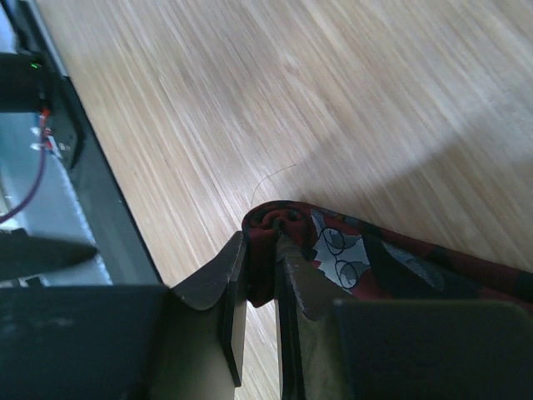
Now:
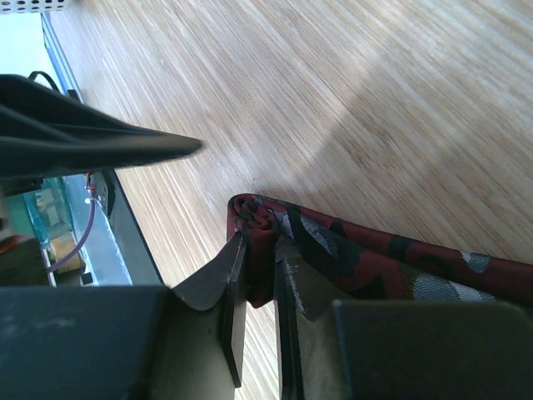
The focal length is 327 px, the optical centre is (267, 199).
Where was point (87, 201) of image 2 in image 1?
[36, 147]
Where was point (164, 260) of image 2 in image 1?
[158, 231]
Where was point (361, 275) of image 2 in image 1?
moved
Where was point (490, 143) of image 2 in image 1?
out of view
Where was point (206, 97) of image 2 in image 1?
[292, 43]
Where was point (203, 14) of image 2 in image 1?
out of view
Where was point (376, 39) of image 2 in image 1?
out of view
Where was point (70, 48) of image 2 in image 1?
out of view
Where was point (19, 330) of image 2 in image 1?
on the gripper
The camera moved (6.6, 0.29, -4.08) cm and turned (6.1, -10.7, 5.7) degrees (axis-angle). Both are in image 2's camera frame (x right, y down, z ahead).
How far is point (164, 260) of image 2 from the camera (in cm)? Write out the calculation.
In image 1: (158, 231)
Lens distortion: small
With the camera's turn undone = (158, 231) rotated by (-6.1, 10.7, -5.7) degrees = (227, 272)
Parallax in x = 227 - 164 = 63 px
Pixels from centre = 227 - 267 = -40 px
Depth = (focal length · move right - pixels from centre · move ahead) / parallax = (327 · 6.6 - (-40) · (-4.08)) / 63 = (2158.2 - 163.2) / 63 = 1995 / 63 = 31.7 cm
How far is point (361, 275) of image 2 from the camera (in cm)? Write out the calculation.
In image 1: it moved, so can't triangulate
Estimated depth ≈ 11.1 cm
